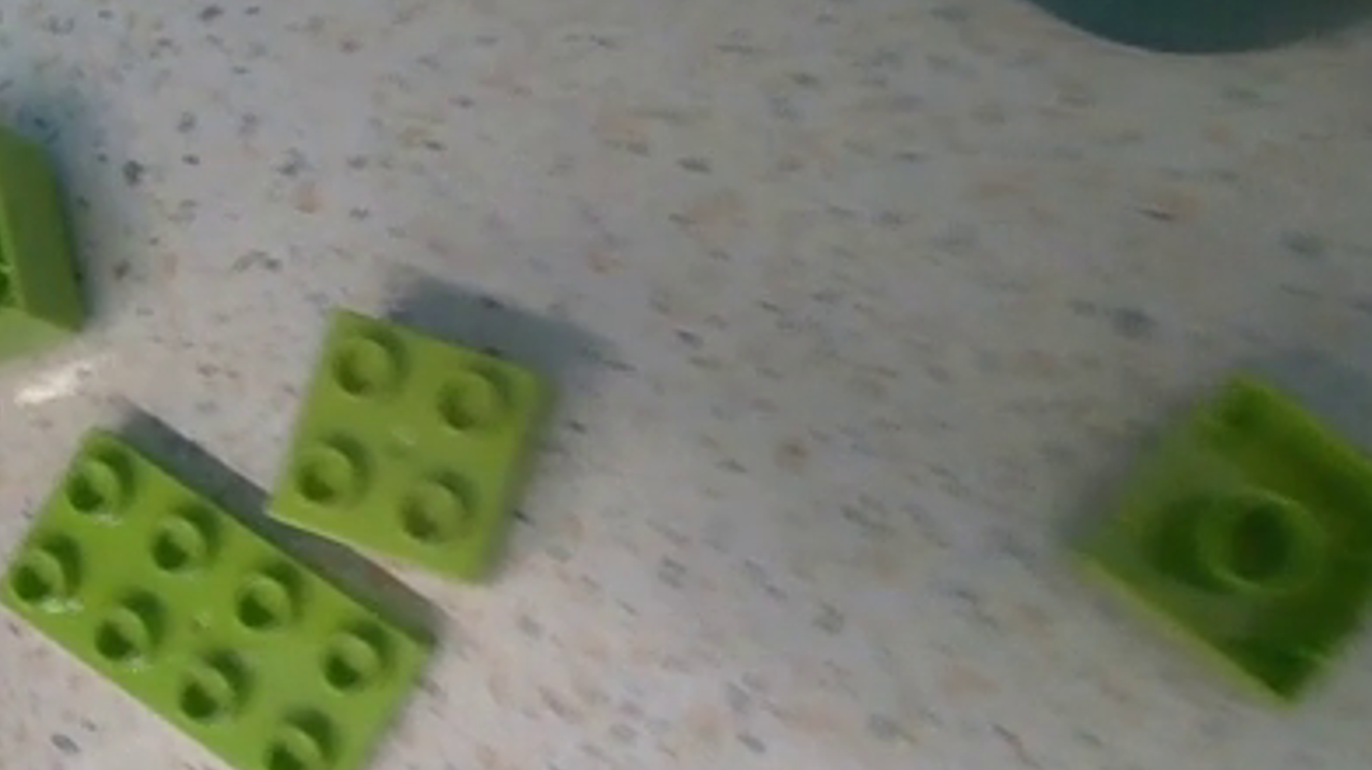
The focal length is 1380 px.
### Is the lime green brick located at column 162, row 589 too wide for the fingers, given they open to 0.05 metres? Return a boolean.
False

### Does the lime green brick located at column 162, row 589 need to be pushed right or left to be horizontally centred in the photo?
Right.

